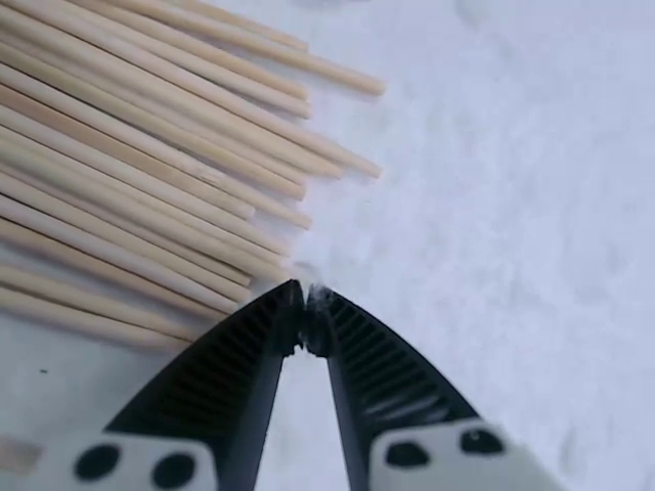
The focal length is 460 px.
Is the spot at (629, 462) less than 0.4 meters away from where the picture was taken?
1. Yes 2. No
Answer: 1. Yes
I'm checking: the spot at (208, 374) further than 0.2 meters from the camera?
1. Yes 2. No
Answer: 2. No
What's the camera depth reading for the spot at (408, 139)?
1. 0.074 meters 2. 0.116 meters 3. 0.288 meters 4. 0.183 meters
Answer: 4. 0.183 meters
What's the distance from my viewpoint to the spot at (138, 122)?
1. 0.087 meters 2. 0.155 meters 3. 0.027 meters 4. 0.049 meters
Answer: 2. 0.155 meters
